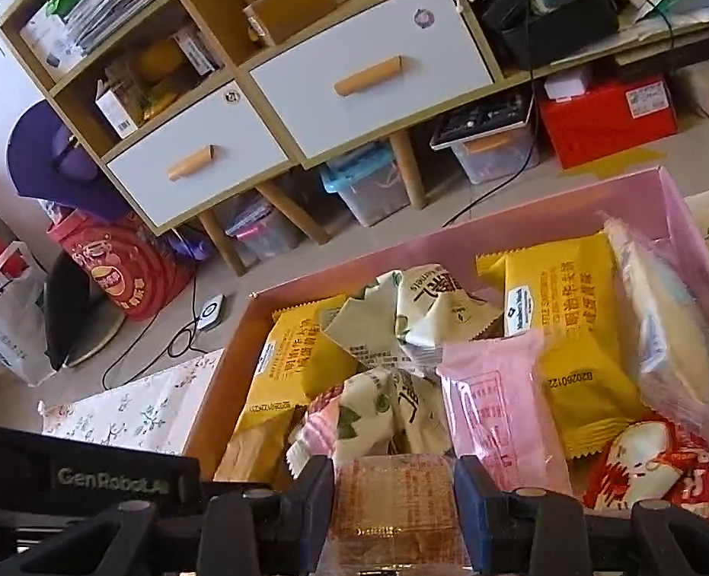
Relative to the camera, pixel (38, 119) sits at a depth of 112.3 centimeters.
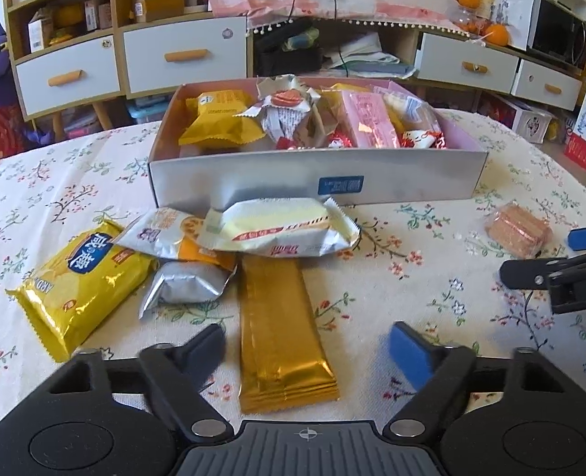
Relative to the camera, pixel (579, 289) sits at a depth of 11.0 centimeters.
